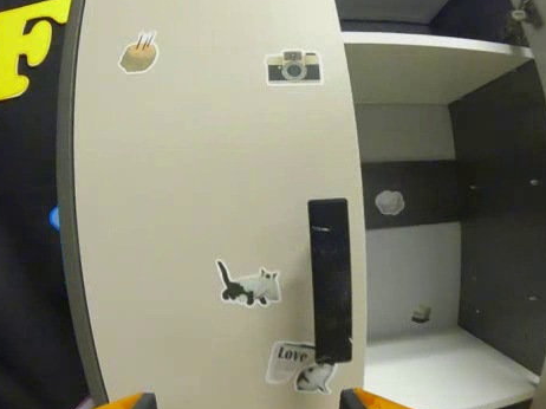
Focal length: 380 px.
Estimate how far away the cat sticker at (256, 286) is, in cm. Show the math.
Actual size ≈ 4.9 cm
Edges: (221, 281), (279, 290)
Apparent size = √((279 - 221)² + (290 - 281)²) = 59 px
Depth = focal length · actual size / apparent size = 380 · 4.9 / 59 = 31.6 cm
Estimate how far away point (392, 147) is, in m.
0.569
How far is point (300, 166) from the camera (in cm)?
30.6
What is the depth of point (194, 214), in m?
0.313
